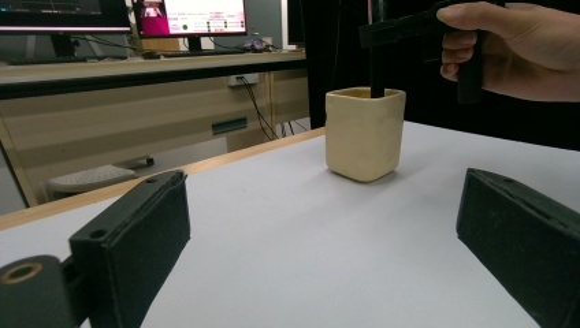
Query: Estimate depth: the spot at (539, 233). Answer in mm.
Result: Around 66 millimetres.
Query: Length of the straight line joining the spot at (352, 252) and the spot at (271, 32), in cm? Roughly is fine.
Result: Around 324 centimetres.
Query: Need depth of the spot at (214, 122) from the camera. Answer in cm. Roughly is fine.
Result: Around 156 centimetres.
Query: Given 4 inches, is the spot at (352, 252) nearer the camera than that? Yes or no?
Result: No.
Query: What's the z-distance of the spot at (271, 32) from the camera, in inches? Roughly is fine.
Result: Around 123 inches.
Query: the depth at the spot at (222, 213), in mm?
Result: Around 328 millimetres.
